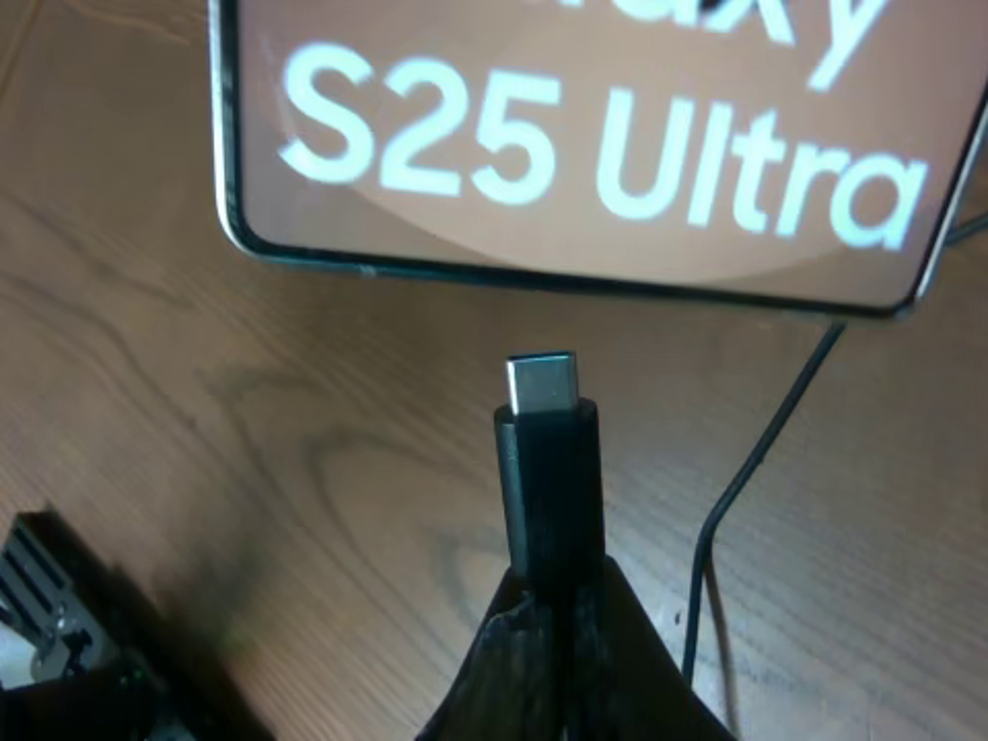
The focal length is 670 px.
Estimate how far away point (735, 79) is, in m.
0.064
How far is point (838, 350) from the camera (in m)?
0.274
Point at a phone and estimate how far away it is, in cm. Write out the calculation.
Pixel: (709, 151)
Endpoints: (217, 158), (972, 158)
Apparent span = 972 − 217 = 755 px
Physical span ≈ 7.6 cm
Depth = focal length × physical span / apparent span = 670 × 7.6 / 755 = 6.7 cm
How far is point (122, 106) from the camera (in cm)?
56.8
